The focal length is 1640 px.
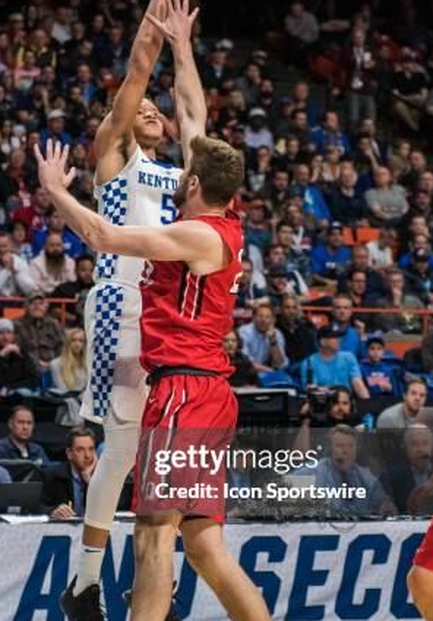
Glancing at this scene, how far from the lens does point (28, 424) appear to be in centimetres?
1302

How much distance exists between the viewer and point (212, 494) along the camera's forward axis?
673 centimetres

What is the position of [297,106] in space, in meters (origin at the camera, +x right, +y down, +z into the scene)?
(1.10, -2.77, 22.27)

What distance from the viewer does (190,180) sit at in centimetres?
681

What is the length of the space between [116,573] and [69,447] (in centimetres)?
115

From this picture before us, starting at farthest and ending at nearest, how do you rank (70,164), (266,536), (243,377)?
(70,164)
(243,377)
(266,536)

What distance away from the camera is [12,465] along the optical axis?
12454 mm

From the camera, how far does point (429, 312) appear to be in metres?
18.7

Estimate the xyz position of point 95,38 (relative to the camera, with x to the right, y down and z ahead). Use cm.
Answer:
(-164, -368, 2219)

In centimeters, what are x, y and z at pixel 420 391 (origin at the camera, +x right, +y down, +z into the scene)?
(182, 72, 1459)

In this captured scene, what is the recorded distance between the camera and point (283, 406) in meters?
14.3

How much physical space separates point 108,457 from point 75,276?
951 centimetres

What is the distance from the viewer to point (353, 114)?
23553 mm

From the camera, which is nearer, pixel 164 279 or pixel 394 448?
pixel 164 279

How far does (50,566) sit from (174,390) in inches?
190

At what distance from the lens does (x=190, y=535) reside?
6.66 meters

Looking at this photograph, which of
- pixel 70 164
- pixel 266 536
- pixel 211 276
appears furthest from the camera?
pixel 70 164

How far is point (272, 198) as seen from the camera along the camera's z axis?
2029cm

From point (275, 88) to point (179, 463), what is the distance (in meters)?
18.7

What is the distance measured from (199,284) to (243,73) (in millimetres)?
17120

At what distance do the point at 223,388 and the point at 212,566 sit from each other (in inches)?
29.8

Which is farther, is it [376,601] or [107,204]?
[376,601]

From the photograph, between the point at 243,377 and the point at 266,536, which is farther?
the point at 243,377
